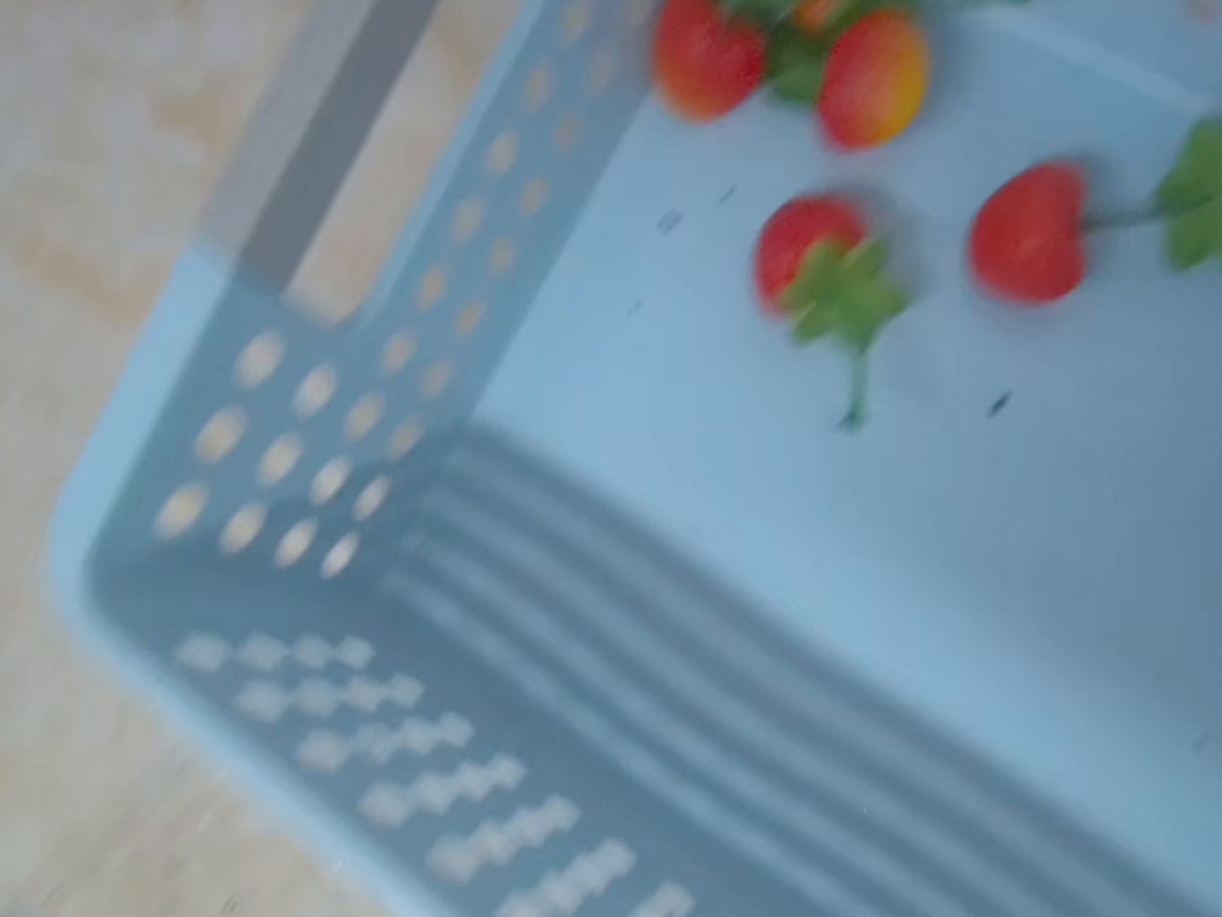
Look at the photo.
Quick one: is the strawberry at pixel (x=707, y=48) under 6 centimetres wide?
Yep.

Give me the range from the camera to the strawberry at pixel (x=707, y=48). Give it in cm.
It's 20.5 centimetres away.

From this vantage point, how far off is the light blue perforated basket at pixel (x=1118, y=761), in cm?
Around 19.2 centimetres.

